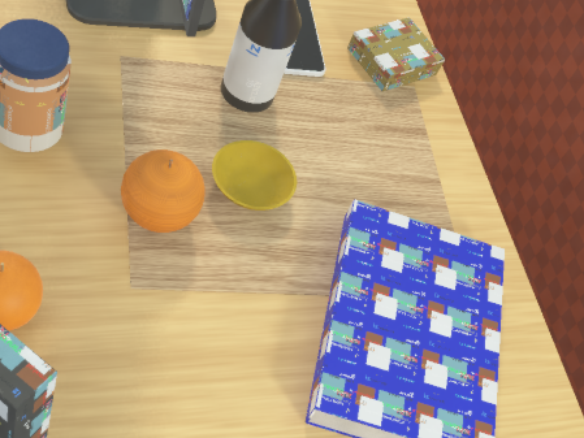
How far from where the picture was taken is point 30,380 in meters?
0.59

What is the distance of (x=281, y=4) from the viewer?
917 millimetres

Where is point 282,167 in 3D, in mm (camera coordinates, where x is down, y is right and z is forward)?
(-54, -9, 960)

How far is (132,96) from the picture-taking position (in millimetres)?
982

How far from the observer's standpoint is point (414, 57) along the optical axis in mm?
1103

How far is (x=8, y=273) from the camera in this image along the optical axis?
0.75m

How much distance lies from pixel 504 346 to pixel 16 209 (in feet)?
1.61

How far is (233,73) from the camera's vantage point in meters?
0.99

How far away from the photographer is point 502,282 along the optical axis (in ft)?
3.06

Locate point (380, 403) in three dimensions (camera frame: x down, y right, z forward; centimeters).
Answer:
(16.2, 7.8, 81.1)

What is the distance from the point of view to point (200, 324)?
84.4 cm

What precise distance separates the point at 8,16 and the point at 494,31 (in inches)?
30.76

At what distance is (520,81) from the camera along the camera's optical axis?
4.606ft

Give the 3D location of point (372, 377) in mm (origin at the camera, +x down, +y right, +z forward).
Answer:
(142, 72, 825)

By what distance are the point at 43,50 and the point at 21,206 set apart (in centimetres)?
14.6
